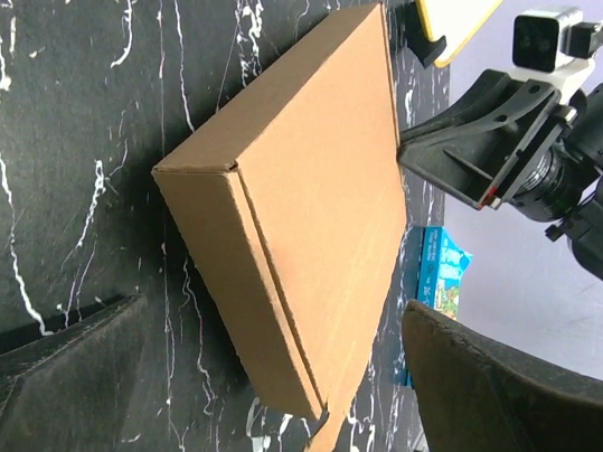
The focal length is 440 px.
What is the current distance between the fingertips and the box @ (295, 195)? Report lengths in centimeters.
4.4

